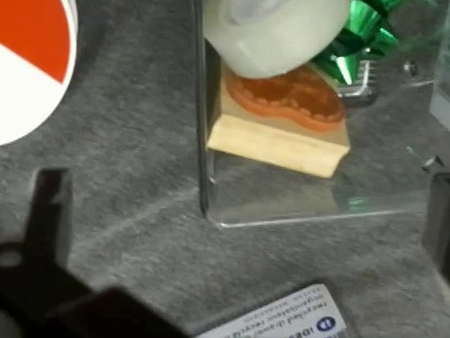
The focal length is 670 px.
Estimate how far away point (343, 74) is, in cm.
27.8
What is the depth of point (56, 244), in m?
0.12
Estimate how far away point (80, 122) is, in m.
0.31
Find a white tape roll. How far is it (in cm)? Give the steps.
Pixel: (278, 2)
Edge pixels: (204, 26), (349, 11)
Span in the image = √((349 - 204)² + (26 - 11)²) = 146 px
Actual span ≈ 5.0 cm
Distance from the camera = focal length × actual span / span in the image = 670 × 5.0 / 146 = 22.9 cm
